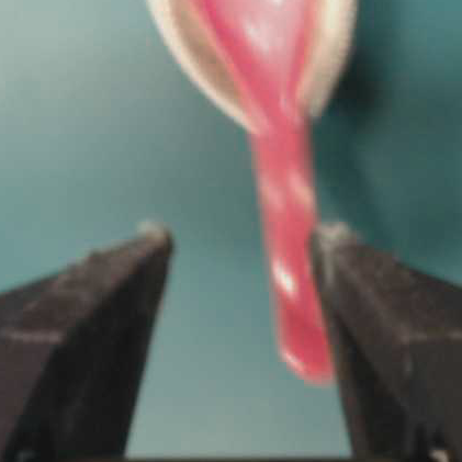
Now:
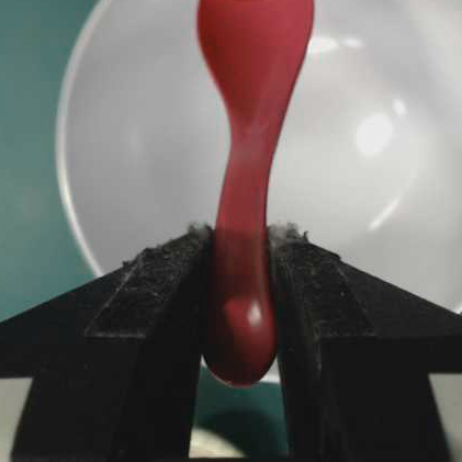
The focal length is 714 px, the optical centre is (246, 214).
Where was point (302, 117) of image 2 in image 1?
out of view
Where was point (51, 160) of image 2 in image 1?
out of view
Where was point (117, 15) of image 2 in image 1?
out of view
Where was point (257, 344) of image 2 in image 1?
moved
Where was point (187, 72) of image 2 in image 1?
out of view
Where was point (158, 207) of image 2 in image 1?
out of view
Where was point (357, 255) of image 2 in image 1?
out of view
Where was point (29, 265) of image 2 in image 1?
out of view
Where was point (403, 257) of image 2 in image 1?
out of view
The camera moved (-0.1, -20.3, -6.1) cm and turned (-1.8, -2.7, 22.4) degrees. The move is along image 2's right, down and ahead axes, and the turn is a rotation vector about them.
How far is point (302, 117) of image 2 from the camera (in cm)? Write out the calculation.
Match in image 1: out of view, so can't triangulate
Depth ≈ 28.1 cm
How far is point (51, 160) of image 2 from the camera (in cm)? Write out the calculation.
Match in image 1: out of view, so can't triangulate
Depth ≈ 31.9 cm
